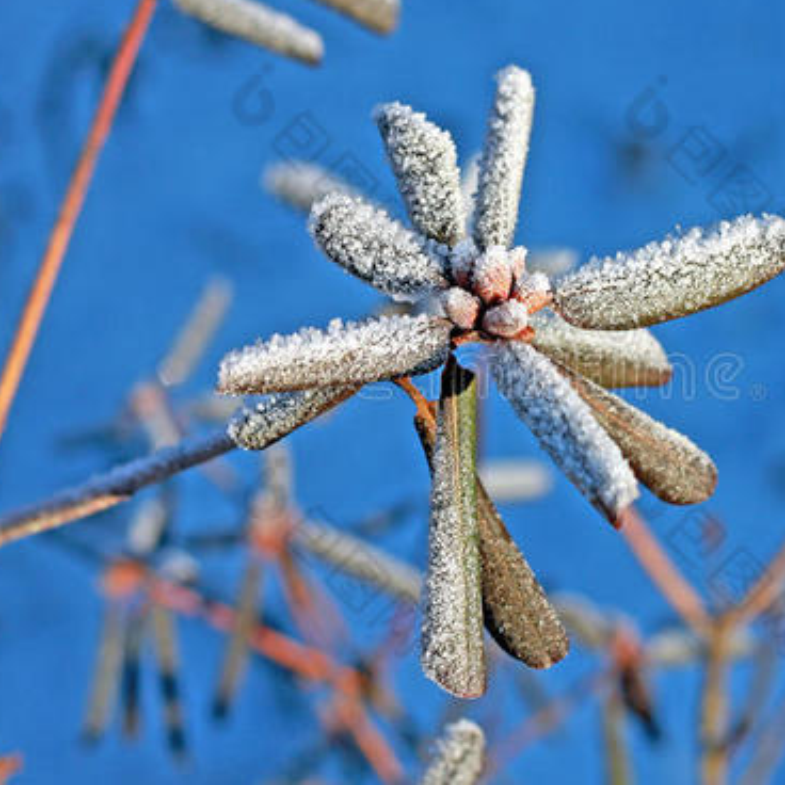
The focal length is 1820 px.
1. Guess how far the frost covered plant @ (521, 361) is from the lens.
23.0 cm
